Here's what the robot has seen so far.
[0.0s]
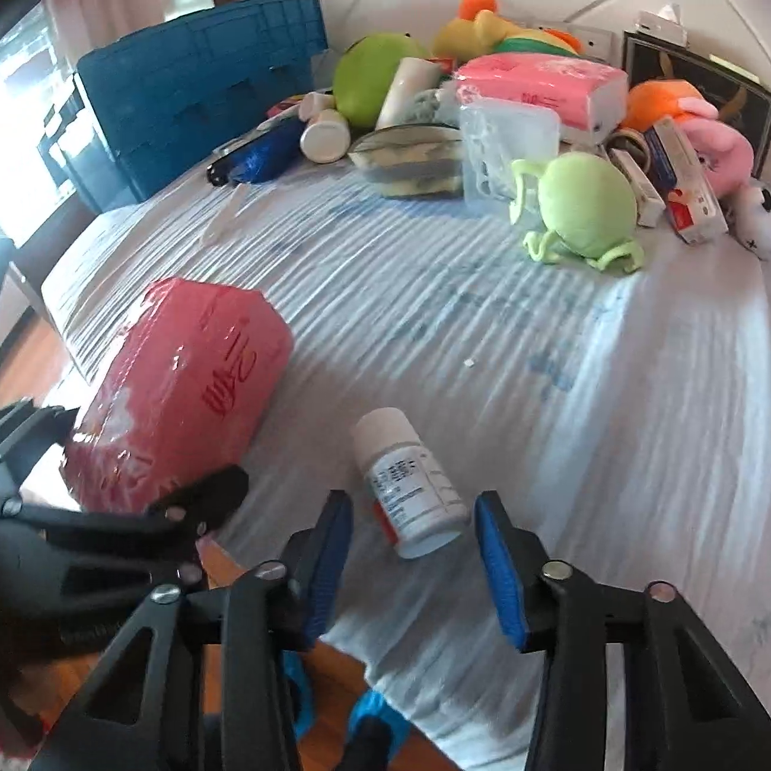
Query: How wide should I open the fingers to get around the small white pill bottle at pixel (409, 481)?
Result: 2.4 centimetres.
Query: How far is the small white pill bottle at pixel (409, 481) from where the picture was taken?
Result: 10.8 centimetres.
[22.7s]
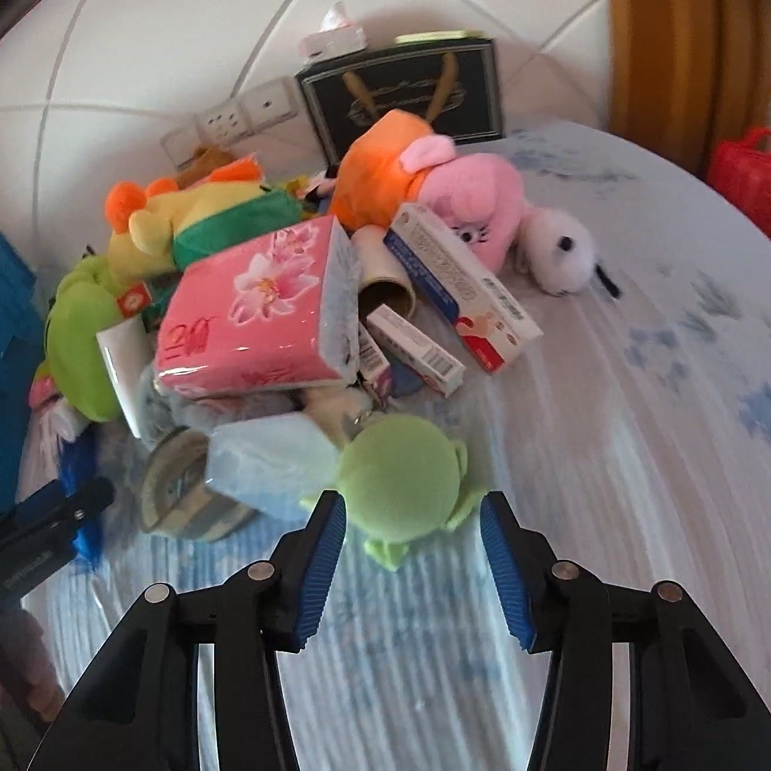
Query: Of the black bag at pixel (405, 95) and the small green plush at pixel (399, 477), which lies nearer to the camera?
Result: The small green plush.
